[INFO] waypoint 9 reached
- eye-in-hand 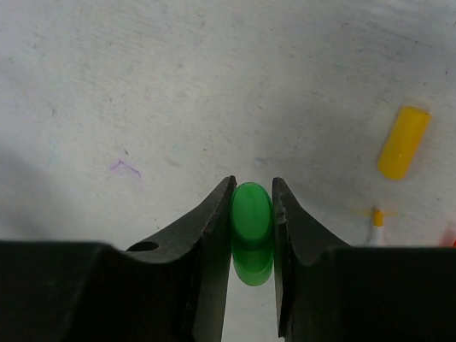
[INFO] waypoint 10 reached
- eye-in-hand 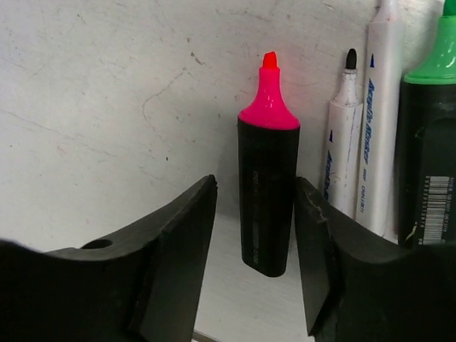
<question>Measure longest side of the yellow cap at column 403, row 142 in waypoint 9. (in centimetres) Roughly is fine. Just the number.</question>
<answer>3</answer>
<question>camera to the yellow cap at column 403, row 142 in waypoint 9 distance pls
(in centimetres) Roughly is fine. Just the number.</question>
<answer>14</answer>
